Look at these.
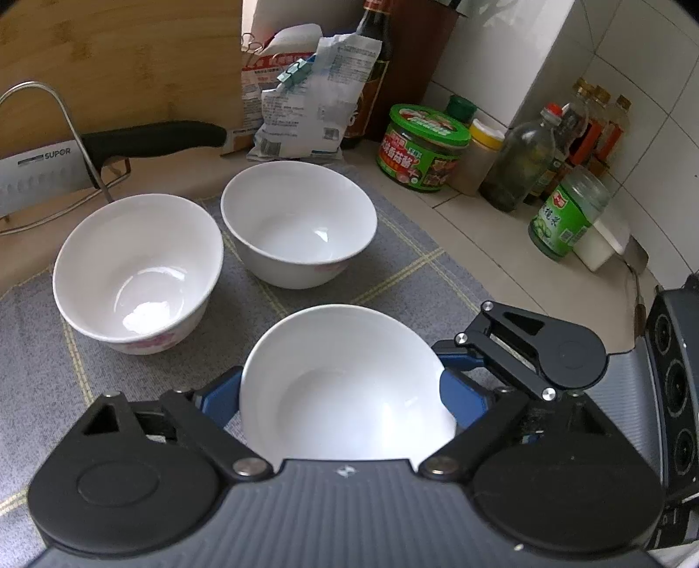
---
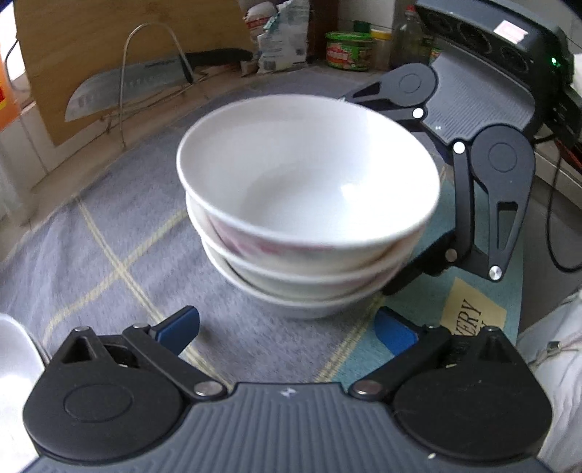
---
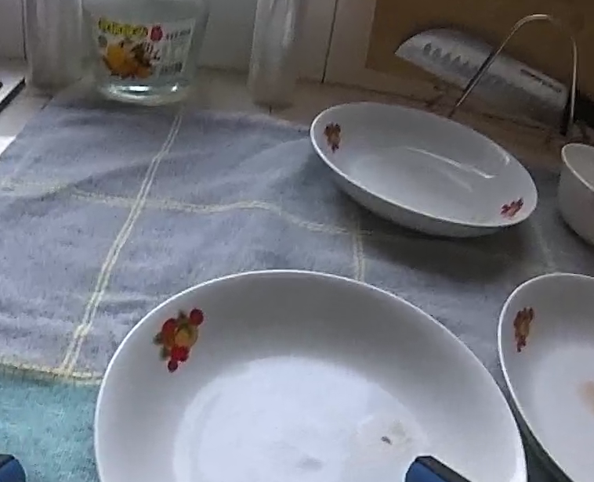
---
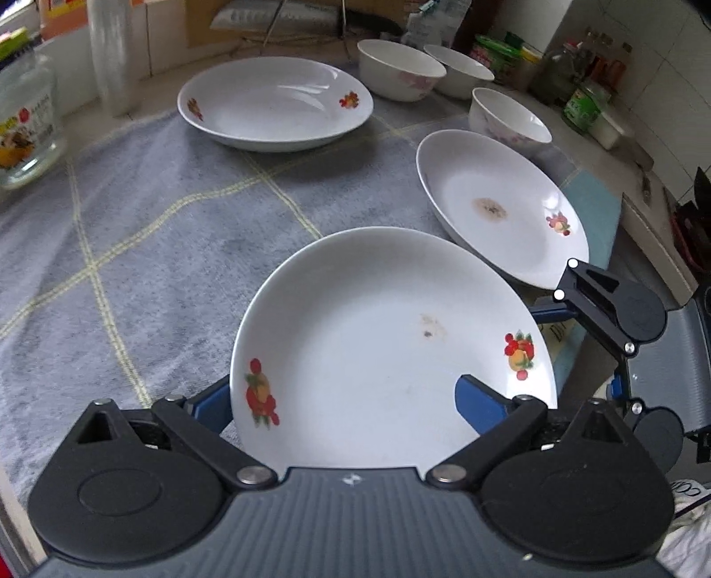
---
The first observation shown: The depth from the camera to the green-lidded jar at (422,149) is 32.6 centimeters.
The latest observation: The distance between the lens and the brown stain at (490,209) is 27.0 centimeters.
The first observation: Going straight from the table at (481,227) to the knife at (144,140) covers 36.4 centimeters.
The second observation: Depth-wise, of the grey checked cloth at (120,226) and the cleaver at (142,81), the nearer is the grey checked cloth.
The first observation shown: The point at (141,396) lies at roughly 15.8 centimeters from the camera.
